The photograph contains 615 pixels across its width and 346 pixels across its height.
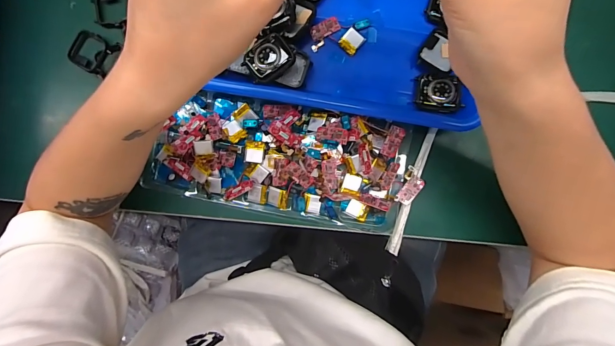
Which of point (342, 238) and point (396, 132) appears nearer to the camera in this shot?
point (396, 132)

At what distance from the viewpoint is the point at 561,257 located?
10.82 inches

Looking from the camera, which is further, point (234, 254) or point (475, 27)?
point (234, 254)

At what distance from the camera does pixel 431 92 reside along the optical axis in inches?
12.43

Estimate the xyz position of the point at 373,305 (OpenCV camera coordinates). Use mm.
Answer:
(82, 168, 429)

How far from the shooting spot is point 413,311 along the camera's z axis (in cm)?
44.2

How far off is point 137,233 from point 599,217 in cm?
90.5

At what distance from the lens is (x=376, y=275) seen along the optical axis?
44.2 centimetres

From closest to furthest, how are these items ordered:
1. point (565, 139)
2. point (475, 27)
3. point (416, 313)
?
point (475, 27) → point (565, 139) → point (416, 313)

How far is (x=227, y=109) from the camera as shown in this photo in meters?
0.333

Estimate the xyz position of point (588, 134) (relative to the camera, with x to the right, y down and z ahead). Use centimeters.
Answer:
(15.8, -2.2, 19.5)

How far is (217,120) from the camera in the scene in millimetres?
326

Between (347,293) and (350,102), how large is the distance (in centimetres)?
25.4

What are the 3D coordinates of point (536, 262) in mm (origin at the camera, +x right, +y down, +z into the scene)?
(195, 76, 297)

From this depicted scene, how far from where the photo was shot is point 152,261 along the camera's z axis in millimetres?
857

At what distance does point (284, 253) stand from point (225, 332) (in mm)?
233

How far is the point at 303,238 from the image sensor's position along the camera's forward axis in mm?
465

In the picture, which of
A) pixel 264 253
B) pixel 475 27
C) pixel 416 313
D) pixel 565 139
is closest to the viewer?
pixel 475 27

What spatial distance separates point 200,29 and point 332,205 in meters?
0.232

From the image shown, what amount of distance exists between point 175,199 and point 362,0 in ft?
0.909

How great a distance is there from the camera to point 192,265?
0.525 metres

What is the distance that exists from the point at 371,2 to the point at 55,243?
34.1cm

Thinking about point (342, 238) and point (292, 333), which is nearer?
point (292, 333)
